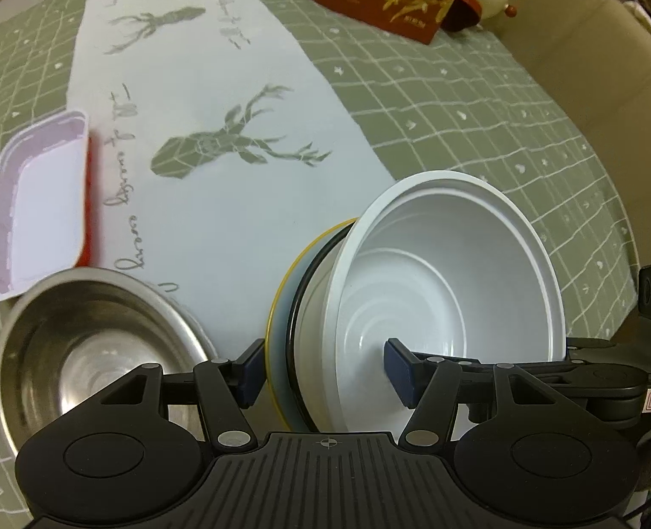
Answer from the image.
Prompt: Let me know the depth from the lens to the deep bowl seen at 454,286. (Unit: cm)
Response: around 17.5 cm

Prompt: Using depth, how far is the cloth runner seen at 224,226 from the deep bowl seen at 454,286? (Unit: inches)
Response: around 7.0 in

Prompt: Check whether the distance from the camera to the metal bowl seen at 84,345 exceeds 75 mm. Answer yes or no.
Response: yes

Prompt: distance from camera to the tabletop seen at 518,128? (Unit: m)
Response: around 0.414 m

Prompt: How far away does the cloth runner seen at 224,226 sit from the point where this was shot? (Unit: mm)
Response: around 248 mm

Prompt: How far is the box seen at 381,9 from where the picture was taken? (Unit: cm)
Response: around 39.3 cm

